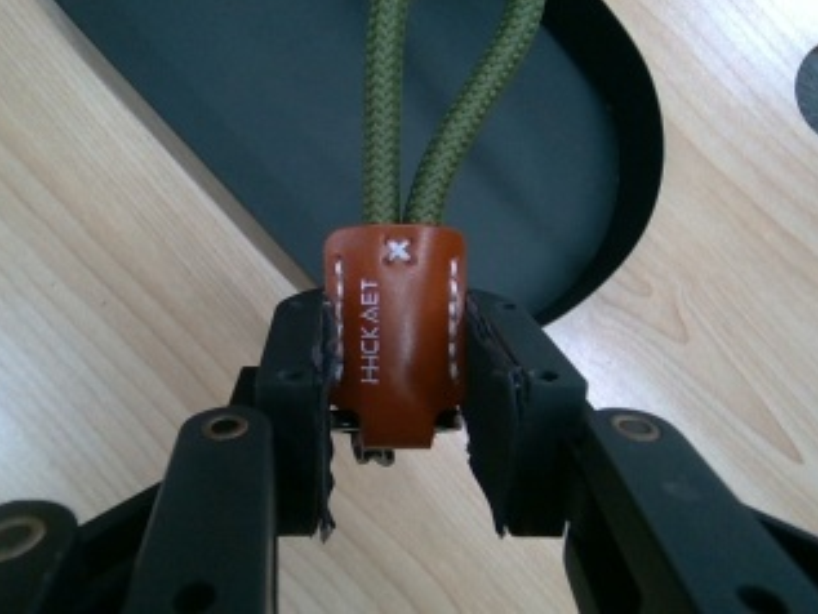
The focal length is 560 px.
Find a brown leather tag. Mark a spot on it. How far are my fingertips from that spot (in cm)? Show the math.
Where the fingertips would meet: at (391, 336), depth ~ 11.2 cm
Brown leather tag: at (396, 264), depth ~ 9.3 cm
Forward = object depth - fingertip depth = 9.3 - 11.2 = -1.9 cm
Right of the fingertips ~ -0.1 cm
Down from the fingertips ~ -1.3 cm
Total distance = sqrt(forward**2 + right**2 + down**2) = sqrt((-1.9)**2 + (-0.1)**2 + (-1.3)**2) = 2.3 cm
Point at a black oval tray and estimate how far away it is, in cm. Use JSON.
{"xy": [241, 63], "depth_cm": 23.5}
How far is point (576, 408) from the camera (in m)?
0.074
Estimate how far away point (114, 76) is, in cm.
23.3
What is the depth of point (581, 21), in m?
0.224
